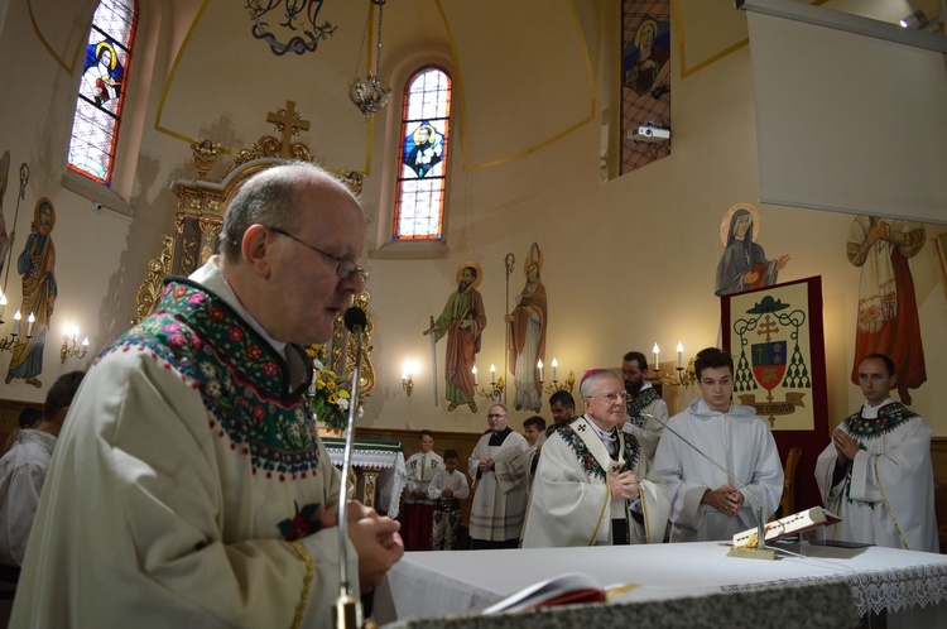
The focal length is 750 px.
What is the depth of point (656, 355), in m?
7.66
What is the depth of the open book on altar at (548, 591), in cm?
110.8
